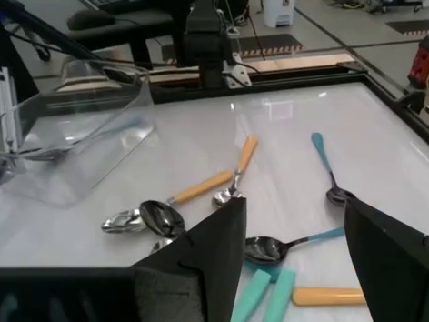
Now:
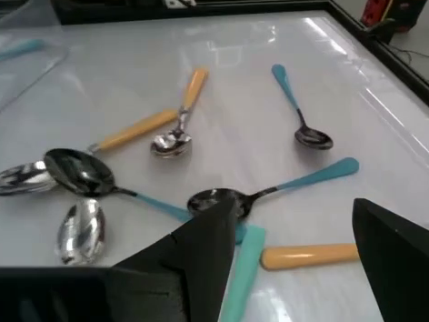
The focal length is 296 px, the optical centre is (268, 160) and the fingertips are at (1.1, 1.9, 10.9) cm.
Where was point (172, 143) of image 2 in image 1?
[228, 198]
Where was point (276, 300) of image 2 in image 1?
out of view
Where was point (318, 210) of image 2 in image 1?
[342, 259]
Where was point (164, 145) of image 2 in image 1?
[222, 200]
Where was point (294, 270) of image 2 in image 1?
[319, 308]
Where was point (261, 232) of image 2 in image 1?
[292, 273]
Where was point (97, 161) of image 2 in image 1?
[174, 211]
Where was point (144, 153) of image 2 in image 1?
[207, 205]
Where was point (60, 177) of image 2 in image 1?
[149, 222]
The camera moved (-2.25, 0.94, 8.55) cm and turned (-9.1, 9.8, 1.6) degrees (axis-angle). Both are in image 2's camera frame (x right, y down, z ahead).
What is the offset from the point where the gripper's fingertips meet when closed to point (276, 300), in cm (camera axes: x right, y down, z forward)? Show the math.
In image 1: out of view, so can't triangulate
Estimated depth ≈ 24.7 cm
Right of the camera = (x - centre x) × depth / focal length = (276 - 268) × 24.7 / 296 = 0.7 cm
Down from the camera = (y - centre y) × depth / focal length = (300 - 160) × 24.7 / 296 = 11.7 cm
Offset = (right, down, depth) - fingertips = (0.7, 11.7, 24.7) - (1.1, 1.9, 10.9) = (-0.4, 9.8, 13.8) cm
Is that point where the fingertips would close? no
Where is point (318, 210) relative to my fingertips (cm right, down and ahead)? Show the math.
In image 1: (342, 259)
Lens distortion: small
With the camera's turn undone = (342, 259) rotated by (9.1, -9.8, -1.6) degrees = (290, 206)
Disparity in x = 290 - 318 = -28 px
Pixels from centre = 290 - 268 = 22 px
Depth = (focal length × move right - pixels from centre × move ahead) / disparity = (296 × (-2.25) - 22 × 8.55) / (-28) = (-666 - 188.1) / (-28) = -854.1 / (-28) = 30.5 cm
Right of the camera = (x - centre x) × depth / focal length = (318 - 268) × 30.5 / 296 = 5.2 cm
Down from the camera = (y - centre y) × depth / focal length = (210 - 160) × 30.5 / 296 = 5.2 cm
Offset = (right, down, depth) - fingertips = (5.2, 5.2, 30.5) - (1.1, 1.9, 10.9) = (4.1, 3.3, 19.6) cm
Is that point where the fingertips would close? no
